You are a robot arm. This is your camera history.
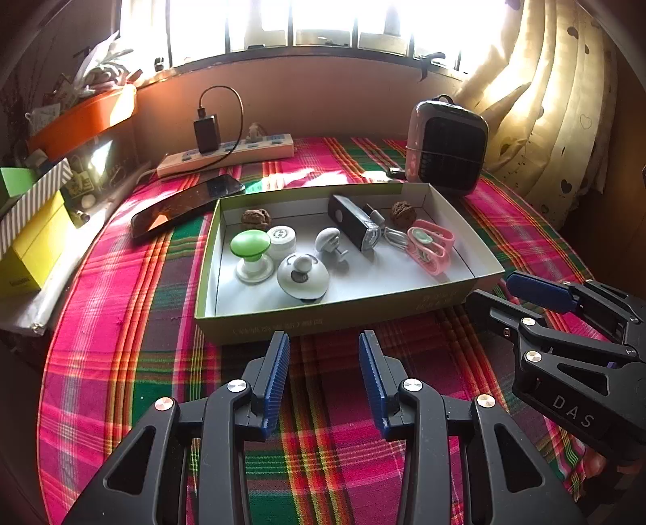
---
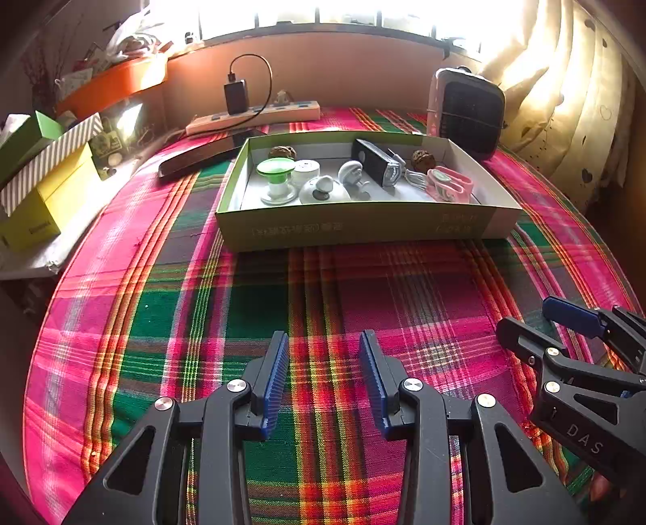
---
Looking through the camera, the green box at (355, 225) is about 15.9 cm away.
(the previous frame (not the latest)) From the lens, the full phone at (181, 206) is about 27.2 cm away.
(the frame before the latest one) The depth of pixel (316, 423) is 13.2 cm.
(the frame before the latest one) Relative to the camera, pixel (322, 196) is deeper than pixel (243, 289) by 5.7 cm.
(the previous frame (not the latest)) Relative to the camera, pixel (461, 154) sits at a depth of 27.0 cm.
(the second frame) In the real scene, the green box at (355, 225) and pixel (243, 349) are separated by 10.2 cm, point to point.
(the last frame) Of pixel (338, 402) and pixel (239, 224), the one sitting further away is pixel (239, 224).
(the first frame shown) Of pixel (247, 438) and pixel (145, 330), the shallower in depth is pixel (247, 438).
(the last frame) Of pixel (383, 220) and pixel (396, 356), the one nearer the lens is pixel (396, 356).
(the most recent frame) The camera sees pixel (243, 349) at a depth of 12.6 cm.
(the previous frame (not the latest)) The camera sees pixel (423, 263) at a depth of 22.0 cm.
